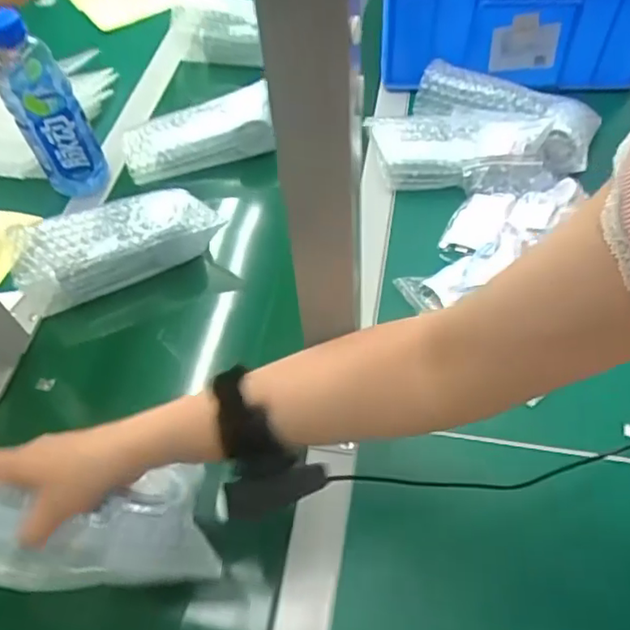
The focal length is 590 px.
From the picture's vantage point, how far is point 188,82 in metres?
0.904

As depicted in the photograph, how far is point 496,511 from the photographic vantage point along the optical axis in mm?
482

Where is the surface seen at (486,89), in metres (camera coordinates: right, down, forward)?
(0.197, -0.259, 0.675)

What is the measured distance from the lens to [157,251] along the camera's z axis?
614 millimetres

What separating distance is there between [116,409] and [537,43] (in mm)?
684

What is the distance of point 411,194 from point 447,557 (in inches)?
15.36

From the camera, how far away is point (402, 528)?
48.7cm

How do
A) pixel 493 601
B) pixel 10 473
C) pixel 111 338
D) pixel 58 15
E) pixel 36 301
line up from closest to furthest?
pixel 10 473 → pixel 493 601 → pixel 36 301 → pixel 111 338 → pixel 58 15

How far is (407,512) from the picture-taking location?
489 mm

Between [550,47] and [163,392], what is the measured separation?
65.0 centimetres

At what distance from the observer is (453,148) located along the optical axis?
678 millimetres

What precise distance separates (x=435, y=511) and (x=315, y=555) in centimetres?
12.4

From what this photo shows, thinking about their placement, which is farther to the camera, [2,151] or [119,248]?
[2,151]

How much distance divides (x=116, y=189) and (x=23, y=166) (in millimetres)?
109

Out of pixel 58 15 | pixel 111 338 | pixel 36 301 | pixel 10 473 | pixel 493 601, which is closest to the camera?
pixel 10 473

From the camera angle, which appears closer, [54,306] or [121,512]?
[121,512]

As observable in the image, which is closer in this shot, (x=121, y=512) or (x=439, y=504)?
(x=121, y=512)

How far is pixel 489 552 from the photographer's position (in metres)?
0.474

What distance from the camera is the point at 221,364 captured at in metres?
0.621

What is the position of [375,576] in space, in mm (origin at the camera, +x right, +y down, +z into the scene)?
(49, 210, 479)

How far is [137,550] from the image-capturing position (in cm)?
40.1

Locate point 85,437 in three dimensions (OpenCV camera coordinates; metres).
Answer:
(-0.152, 0.081, 0.390)

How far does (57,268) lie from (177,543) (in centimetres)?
31.5
